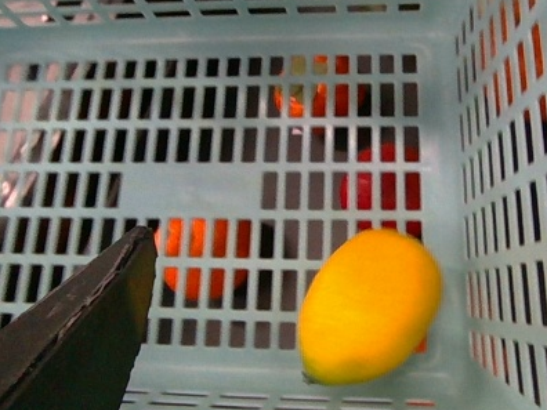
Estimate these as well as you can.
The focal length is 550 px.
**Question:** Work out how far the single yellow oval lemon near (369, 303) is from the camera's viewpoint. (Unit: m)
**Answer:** approximately 0.265m

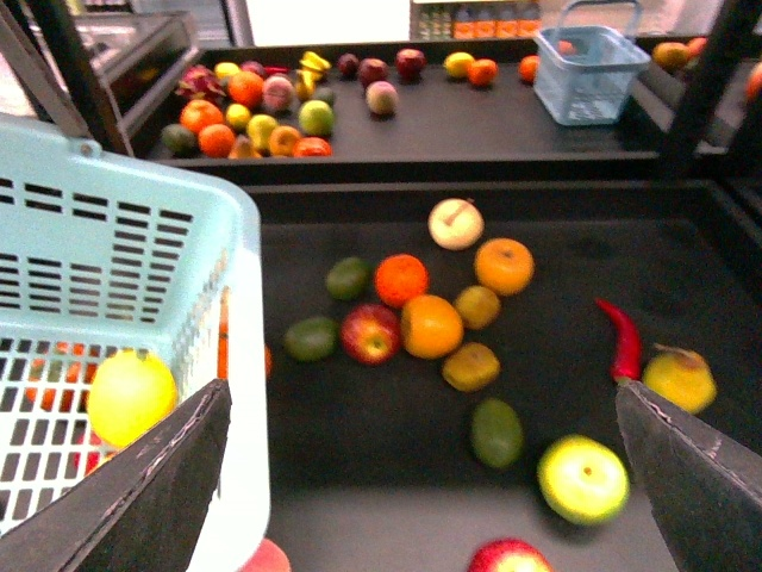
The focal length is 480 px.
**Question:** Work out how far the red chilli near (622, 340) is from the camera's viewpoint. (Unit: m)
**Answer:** approximately 0.675m

